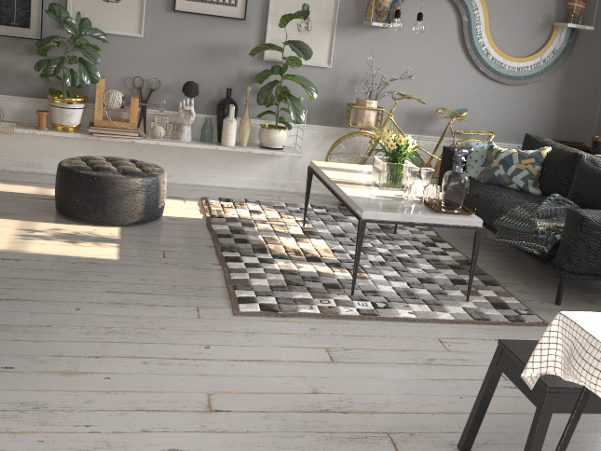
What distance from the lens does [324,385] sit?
3.49 meters

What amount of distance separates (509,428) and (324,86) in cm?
425

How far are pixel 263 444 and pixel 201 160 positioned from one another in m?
4.27

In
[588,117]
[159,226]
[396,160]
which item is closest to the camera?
[396,160]

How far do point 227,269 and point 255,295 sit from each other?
47cm

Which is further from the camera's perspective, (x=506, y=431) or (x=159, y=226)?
(x=159, y=226)

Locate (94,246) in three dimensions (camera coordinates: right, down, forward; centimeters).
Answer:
(-123, 12, 499)

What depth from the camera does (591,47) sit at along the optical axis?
735cm

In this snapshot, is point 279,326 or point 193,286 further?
point 193,286

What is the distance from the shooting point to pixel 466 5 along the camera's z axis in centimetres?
700

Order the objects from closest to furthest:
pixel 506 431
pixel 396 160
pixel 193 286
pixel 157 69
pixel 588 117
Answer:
pixel 506 431 < pixel 193 286 < pixel 396 160 < pixel 157 69 < pixel 588 117

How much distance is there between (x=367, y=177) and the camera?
215 inches

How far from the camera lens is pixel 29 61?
6507 mm

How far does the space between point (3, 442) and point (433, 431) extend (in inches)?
61.3

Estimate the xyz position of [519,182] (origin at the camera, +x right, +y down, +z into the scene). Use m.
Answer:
(1.65, -0.33, 6.16)

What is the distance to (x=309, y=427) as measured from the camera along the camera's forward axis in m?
3.12

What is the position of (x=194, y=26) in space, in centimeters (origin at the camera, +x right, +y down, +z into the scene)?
(-85, -161, 667)

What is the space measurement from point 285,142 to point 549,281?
98.9 inches

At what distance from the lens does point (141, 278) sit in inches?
179

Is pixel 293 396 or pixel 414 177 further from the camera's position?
pixel 414 177

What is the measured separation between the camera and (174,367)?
3.50 metres

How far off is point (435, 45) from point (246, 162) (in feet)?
6.32

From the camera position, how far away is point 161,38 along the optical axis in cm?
664
